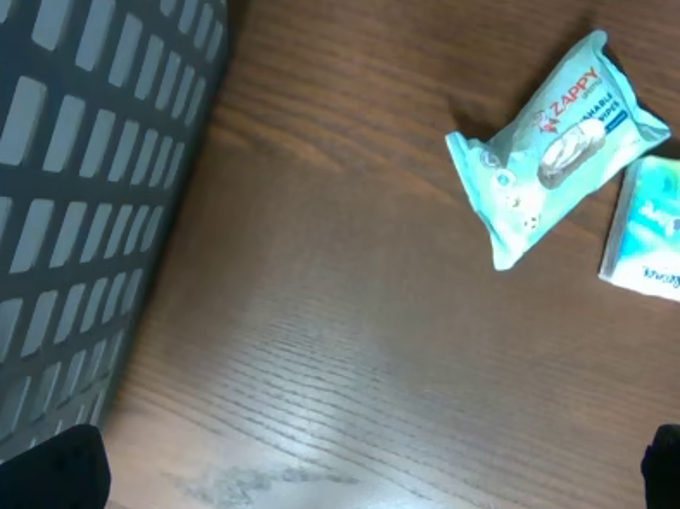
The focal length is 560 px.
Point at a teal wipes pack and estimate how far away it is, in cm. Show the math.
Position in the image: (582, 130)
Opposite edges: (472, 206), (632, 91)
Size in the image = √((632 - 472)² + (206 - 91)²) = 197 px
Physical size ≈ 10.4 cm
Depth = focal length · physical size / size in the image = 560 · 10.4 / 197 = 29.6 cm
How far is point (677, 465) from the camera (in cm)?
8.2
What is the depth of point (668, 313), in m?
0.33
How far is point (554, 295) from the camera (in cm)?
33.7
